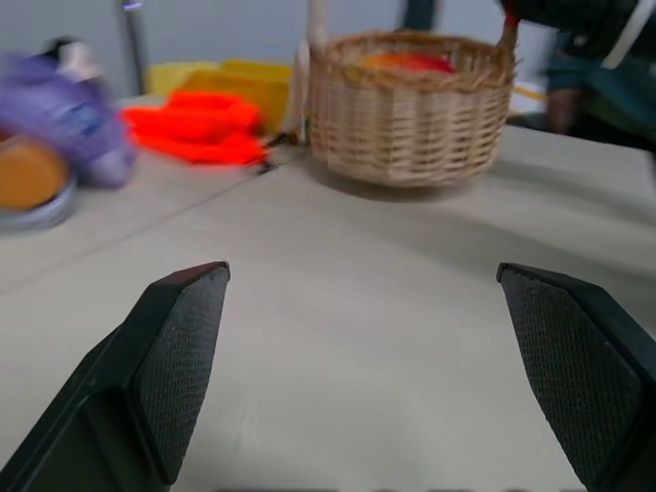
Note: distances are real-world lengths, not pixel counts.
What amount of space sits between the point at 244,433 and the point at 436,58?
1.424 ft

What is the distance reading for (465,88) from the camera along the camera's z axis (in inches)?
13.31

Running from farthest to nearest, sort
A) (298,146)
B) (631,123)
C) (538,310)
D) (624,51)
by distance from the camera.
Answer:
(631,123) > (298,146) > (624,51) > (538,310)

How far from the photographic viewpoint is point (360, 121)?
14.18 inches

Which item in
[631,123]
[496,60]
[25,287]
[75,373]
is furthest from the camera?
[631,123]

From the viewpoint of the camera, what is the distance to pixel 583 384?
7.0 cm

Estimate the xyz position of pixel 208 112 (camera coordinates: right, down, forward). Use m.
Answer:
(-0.146, -0.165, 0.491)

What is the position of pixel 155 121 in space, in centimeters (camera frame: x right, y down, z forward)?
(-21.4, -15.6, 49.7)

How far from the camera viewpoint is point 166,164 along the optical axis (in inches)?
17.68

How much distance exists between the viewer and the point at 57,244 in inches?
11.94

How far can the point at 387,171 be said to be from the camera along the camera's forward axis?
372mm

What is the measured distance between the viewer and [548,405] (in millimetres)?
81

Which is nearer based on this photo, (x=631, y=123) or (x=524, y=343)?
(x=524, y=343)

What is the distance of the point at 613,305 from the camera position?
0.072m

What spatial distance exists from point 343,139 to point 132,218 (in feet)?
0.655

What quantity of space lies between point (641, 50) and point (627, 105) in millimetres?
670

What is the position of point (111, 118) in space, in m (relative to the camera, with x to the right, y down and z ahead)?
(-0.202, -0.121, 0.372)

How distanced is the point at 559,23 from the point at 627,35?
50 mm

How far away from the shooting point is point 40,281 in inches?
10.42

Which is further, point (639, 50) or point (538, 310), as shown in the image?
point (639, 50)

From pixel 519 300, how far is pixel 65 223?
0.355 m

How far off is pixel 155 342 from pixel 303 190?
35.0cm

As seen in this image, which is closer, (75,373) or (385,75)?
(75,373)
